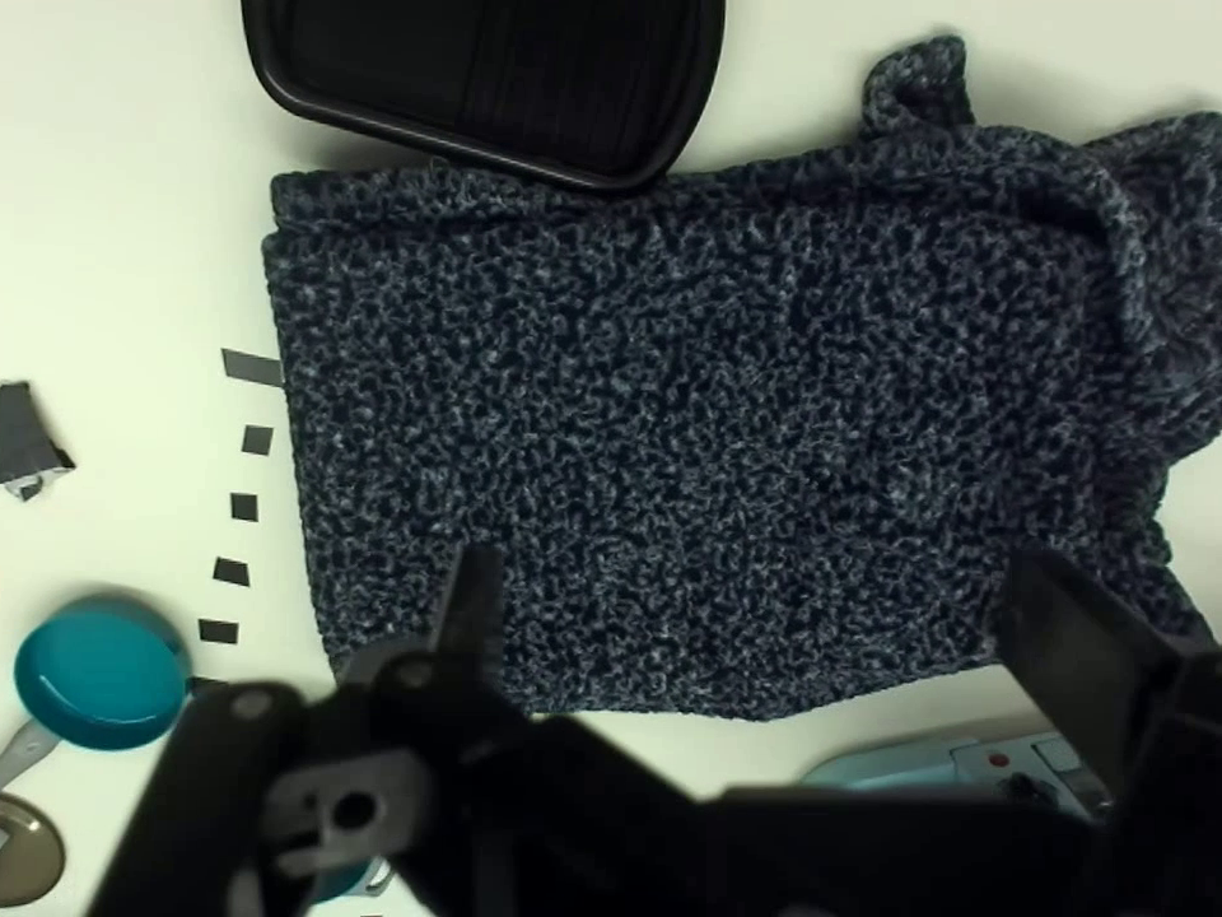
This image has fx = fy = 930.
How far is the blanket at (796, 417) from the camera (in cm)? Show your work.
Real size: about 35.2 cm
Opposite edges: (744, 165), (855, 697)
Size in pixels = sqrt((855 - 744)^2 + (697 - 165)^2) = 543 px
Distance from the camera = focal length * real size / size in pixels = 930 * 35.2 / 543 = 60.3 cm
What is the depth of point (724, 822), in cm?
8.4
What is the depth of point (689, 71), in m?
0.526
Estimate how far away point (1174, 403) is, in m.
0.539
